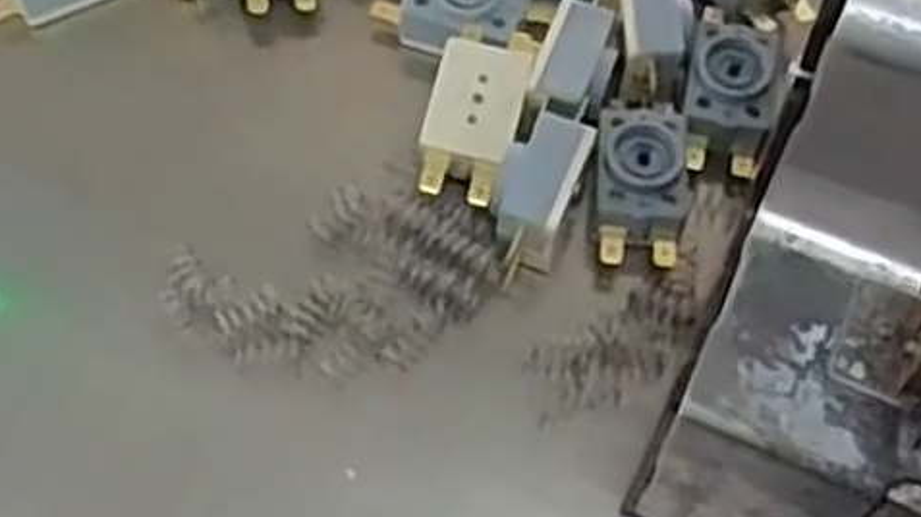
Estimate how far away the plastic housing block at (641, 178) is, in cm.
37.6
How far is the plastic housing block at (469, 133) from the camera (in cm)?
38.1
